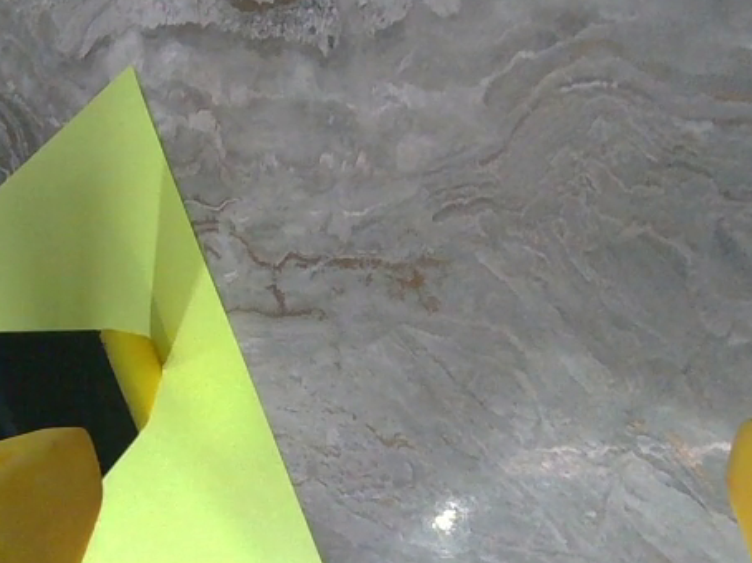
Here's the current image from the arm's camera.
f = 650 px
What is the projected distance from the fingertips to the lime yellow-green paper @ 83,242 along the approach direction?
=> Roughly 15.6 cm.
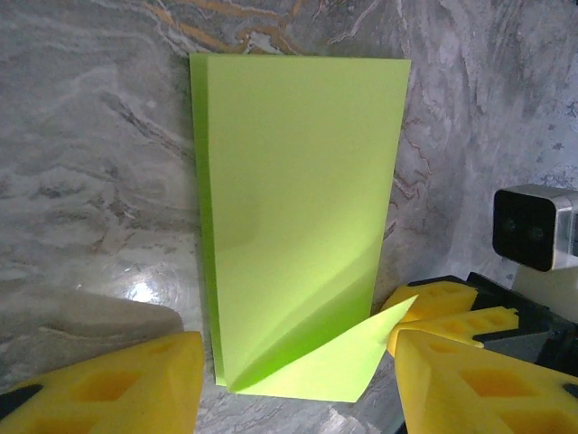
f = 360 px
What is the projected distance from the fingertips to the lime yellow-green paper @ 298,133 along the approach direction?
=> Roughly 2.4 cm.
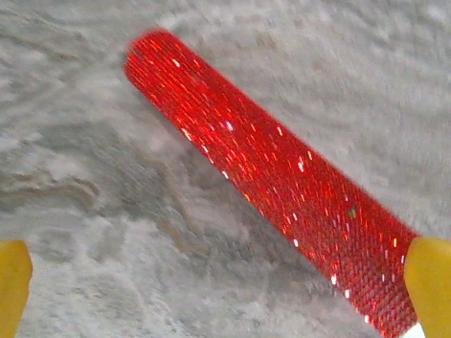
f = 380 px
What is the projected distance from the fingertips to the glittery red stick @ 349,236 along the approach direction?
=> Roughly 4.3 cm.
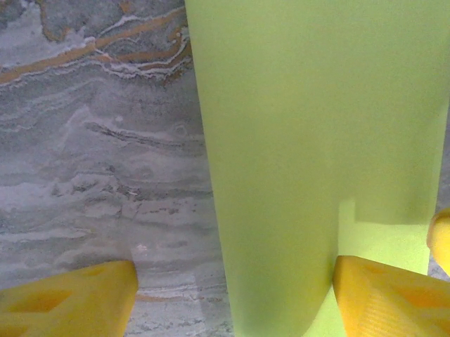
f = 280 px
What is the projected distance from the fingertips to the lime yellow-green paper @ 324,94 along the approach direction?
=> Roughly 1.6 cm.
